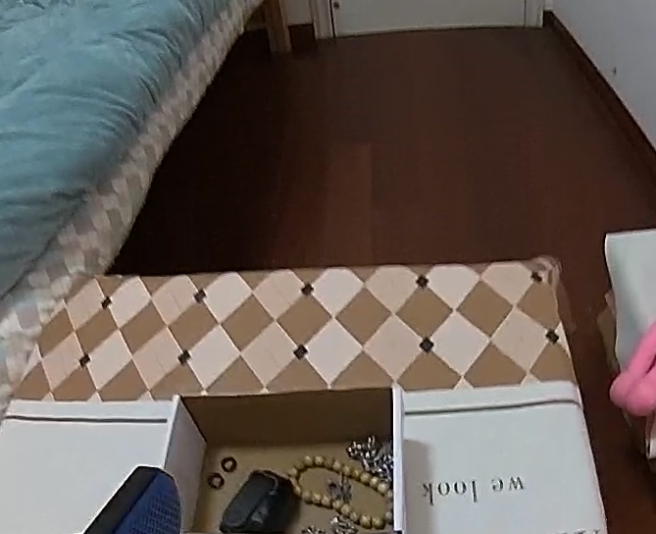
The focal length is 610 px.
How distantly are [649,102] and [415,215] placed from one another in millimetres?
698

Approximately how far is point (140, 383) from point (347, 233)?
2.968ft

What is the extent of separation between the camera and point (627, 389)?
746mm

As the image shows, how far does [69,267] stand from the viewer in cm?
75.0

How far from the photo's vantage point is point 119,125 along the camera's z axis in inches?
33.40

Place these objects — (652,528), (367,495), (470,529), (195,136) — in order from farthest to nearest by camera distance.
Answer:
(195,136) → (652,528) → (367,495) → (470,529)

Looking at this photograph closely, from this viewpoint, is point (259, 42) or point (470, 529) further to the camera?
point (259, 42)

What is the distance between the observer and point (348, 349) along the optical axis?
22.47 inches

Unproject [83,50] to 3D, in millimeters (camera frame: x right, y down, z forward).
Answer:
(-406, -348, 884)

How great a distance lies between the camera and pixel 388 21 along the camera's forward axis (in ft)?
7.62

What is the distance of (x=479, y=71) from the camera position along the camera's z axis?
2.00 metres

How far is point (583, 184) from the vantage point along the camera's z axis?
145.3 centimetres

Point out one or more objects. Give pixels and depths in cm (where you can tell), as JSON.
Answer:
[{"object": "wooden bead bracelet", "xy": [336, 485]}, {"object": "small open cardboard box", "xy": [390, 468]}, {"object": "black band", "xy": [255, 503]}, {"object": "checkered table", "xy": [287, 321], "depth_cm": 61.0}]

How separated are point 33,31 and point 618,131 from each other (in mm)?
1641

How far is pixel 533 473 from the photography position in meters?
0.44

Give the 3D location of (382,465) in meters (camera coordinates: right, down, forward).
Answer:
(0.041, 0.158, 0.463)

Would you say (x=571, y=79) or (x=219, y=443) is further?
(x=571, y=79)

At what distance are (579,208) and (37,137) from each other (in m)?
1.20
